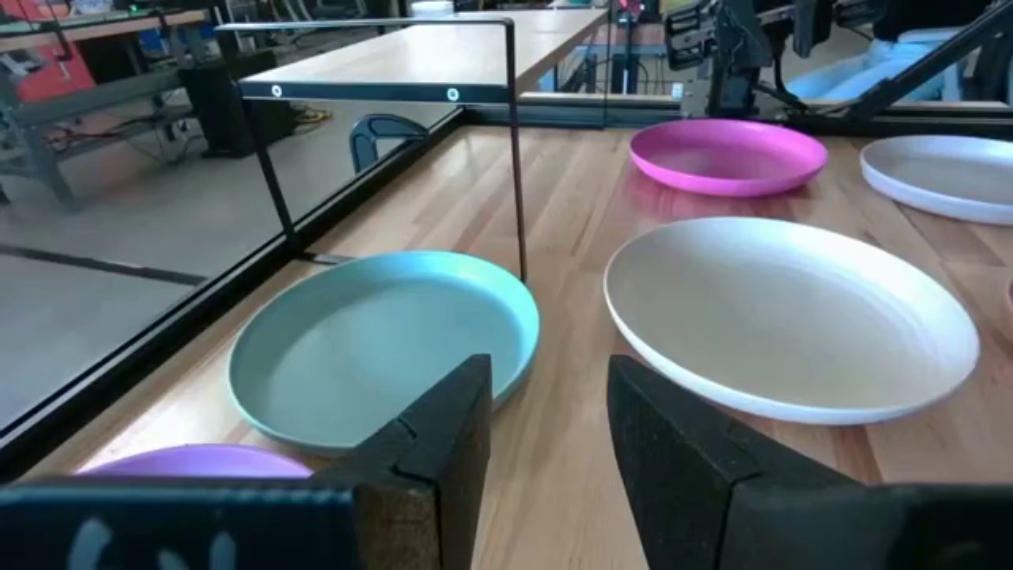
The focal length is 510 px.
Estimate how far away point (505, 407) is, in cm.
28.3
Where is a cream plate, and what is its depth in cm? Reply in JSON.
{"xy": [792, 309], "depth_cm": 34.0}
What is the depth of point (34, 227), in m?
2.511
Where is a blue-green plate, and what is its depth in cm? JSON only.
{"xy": [382, 342], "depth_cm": 33.4}
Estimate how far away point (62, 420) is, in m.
0.284
